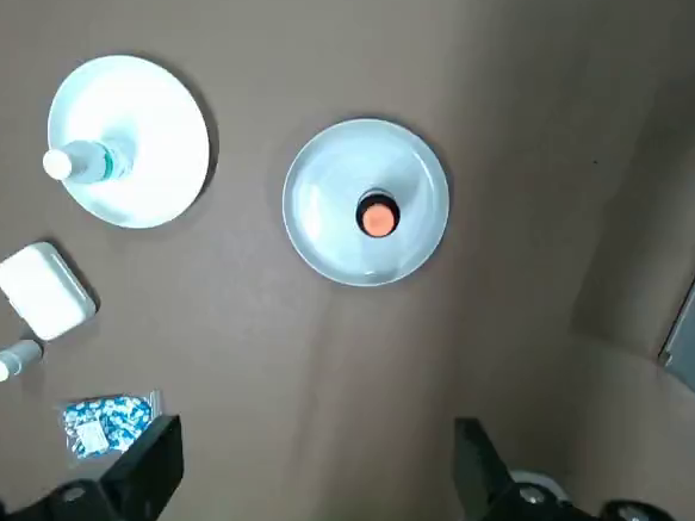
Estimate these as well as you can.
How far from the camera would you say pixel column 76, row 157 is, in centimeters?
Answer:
approximately 44.9 centimeters
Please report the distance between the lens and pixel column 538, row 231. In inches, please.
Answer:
approximately 20.8 inches
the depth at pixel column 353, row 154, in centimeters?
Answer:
approximately 51.6 centimeters
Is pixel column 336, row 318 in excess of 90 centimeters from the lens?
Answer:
no
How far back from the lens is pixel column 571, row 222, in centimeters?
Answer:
approximately 52.4 centimeters
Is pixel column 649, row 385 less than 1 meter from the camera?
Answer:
yes
